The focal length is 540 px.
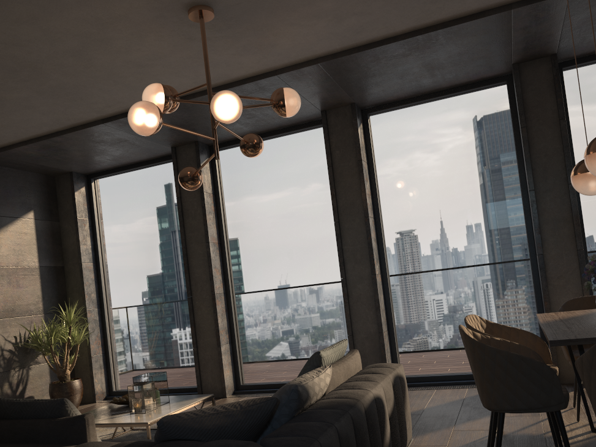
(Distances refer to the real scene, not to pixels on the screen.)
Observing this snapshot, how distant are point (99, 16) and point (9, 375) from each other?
4.40m

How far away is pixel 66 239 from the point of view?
7.13 meters

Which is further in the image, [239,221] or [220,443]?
[239,221]

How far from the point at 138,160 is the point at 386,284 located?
352 cm

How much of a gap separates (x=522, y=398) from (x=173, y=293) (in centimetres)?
493

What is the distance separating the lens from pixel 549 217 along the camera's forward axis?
5.02 metres

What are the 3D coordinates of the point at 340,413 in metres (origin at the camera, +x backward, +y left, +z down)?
(-2.31, -0.19, 0.83)

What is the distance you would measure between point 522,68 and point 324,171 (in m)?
2.21

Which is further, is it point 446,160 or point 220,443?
point 446,160

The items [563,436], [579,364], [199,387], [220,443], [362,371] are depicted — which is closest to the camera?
[220,443]

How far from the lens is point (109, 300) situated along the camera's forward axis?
714 cm

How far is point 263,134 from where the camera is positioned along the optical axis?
21.0ft

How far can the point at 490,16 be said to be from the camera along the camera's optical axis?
4.20 m

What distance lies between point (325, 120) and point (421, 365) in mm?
2777

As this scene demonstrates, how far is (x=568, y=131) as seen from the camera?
523cm

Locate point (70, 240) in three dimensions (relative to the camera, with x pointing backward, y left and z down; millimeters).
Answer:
(-7100, 2990, 223)

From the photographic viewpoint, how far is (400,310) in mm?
5718

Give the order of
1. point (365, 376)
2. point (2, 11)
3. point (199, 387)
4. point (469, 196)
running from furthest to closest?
point (199, 387) > point (469, 196) > point (2, 11) > point (365, 376)

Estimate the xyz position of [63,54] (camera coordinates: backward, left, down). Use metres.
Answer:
(-4.10, 1.73, -1.23)

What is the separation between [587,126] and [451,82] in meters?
1.33

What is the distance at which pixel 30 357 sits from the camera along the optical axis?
637cm

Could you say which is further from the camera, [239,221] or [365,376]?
[239,221]

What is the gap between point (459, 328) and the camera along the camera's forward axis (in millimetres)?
2903
